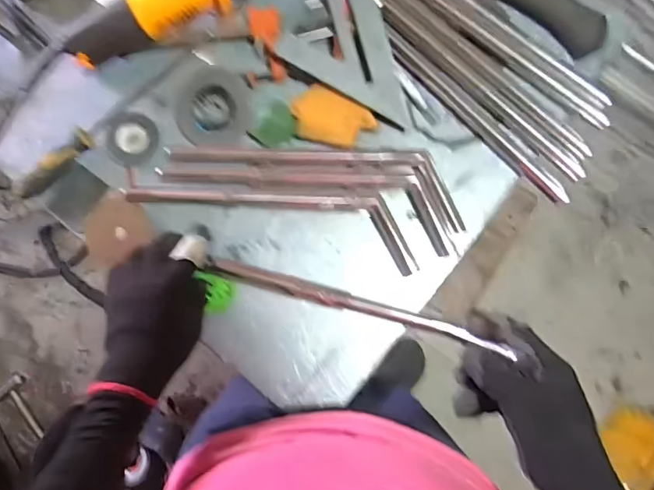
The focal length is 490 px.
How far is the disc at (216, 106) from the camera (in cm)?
58.4
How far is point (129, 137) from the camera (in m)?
0.596
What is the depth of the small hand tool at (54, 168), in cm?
59.1
